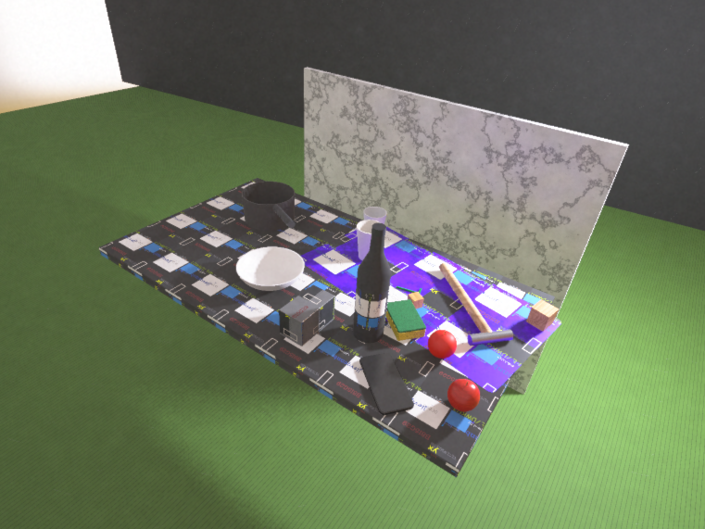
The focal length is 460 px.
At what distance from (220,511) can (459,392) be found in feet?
3.180

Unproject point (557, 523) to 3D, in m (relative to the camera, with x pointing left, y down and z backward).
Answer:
(-0.658, 0.834, -1.476)

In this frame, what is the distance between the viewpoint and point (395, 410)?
0.940 metres

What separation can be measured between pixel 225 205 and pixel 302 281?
1.681 feet

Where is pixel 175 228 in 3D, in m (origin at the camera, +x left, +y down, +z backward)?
(0.562, -0.115, -1.471)

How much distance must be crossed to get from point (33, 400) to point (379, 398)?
149.7 centimetres

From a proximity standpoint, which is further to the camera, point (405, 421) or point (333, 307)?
point (333, 307)

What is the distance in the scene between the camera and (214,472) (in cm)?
155.6

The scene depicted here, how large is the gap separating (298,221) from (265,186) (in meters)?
0.171

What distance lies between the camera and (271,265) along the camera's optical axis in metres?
1.323

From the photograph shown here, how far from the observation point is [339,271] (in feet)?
4.366

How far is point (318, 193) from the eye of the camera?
6.784 ft

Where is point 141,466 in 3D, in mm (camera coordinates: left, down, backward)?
(710, 679, -1559)

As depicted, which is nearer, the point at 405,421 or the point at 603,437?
the point at 405,421

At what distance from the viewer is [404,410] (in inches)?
37.32

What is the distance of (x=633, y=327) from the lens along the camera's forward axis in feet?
7.492

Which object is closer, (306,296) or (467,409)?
(467,409)

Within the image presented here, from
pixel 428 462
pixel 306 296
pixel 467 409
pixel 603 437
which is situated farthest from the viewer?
pixel 603 437

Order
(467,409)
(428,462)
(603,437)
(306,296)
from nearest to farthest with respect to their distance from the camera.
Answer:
(467,409) < (306,296) < (428,462) < (603,437)

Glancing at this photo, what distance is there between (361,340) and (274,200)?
71.0 centimetres

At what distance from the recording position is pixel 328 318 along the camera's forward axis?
3.730ft

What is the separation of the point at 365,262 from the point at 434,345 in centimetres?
24.9

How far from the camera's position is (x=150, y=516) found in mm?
1429
